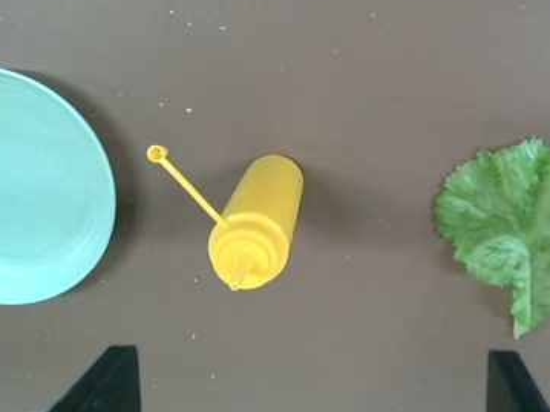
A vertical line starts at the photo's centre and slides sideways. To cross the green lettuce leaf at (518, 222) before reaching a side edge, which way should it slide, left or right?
right
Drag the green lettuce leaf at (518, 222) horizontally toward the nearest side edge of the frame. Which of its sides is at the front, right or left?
right
